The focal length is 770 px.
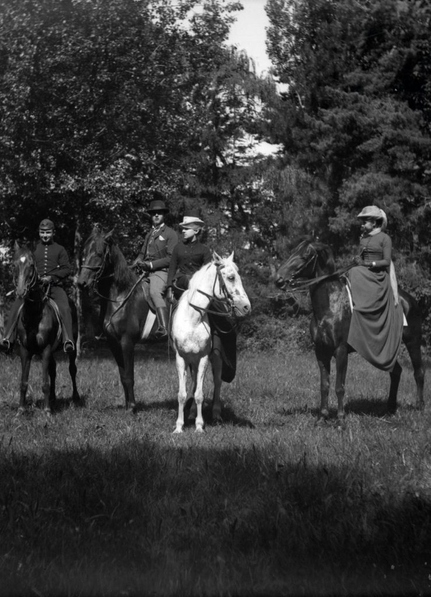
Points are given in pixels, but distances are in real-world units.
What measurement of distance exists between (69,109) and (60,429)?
1595cm

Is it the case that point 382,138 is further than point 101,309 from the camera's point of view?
Yes

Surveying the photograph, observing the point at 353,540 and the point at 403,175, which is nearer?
the point at 353,540

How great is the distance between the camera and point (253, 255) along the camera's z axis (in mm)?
33125

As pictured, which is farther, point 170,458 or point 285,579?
point 170,458

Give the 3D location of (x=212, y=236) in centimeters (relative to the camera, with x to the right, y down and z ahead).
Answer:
(-13, -273, 3381)

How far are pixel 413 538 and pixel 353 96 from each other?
22085mm

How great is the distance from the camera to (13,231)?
98.1ft

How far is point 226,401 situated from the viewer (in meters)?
13.2

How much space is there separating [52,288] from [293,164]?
18963 millimetres

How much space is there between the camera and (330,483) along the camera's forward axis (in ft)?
22.1

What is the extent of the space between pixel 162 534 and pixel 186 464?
1920 millimetres

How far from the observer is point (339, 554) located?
5301 millimetres

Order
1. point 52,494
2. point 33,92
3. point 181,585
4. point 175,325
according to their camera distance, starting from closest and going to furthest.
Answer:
point 181,585
point 52,494
point 175,325
point 33,92

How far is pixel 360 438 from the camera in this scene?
29.6ft

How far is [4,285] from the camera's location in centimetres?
3131

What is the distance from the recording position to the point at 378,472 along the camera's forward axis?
725 centimetres

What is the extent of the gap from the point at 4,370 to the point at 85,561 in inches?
509

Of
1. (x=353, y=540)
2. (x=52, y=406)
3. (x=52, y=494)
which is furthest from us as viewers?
(x=52, y=406)

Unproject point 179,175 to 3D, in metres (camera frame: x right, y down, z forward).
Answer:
(-1.34, -4.62, 29.00)

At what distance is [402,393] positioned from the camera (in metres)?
14.5

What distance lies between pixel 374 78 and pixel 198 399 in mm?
18139

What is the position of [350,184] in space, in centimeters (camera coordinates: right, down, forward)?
(476, -403, 2719)
